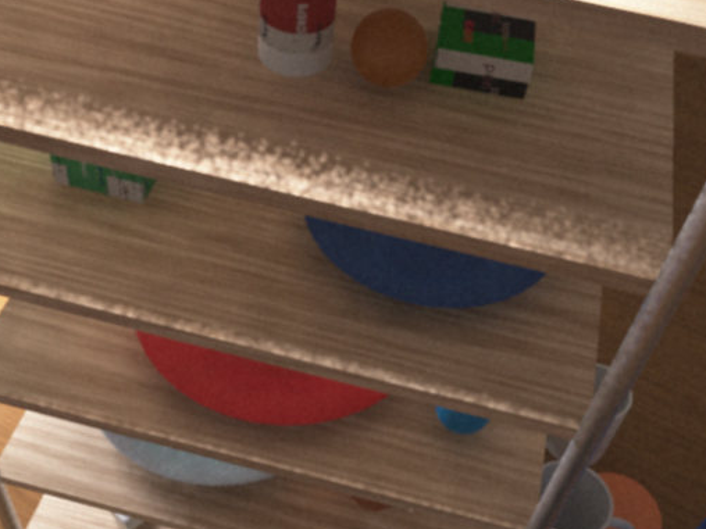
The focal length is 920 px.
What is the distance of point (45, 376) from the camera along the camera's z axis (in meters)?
0.689

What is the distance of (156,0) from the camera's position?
0.559m

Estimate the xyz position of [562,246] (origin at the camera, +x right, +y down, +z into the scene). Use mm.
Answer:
(103, -9, 452)

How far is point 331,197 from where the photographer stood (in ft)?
1.506

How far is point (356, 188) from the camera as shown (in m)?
0.466

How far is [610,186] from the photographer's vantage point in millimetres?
485

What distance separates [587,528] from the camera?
2.974 feet

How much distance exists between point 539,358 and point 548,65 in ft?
0.588

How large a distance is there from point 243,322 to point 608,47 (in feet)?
0.927

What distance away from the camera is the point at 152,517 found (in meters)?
0.765

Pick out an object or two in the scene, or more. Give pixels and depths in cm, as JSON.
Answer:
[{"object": "box", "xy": [482, 50], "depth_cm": 51.2}]

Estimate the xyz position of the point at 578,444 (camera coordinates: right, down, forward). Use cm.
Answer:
(13.4, 10.7, 54.2)

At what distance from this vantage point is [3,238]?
59.9 cm

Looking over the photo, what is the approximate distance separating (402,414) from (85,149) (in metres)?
0.333
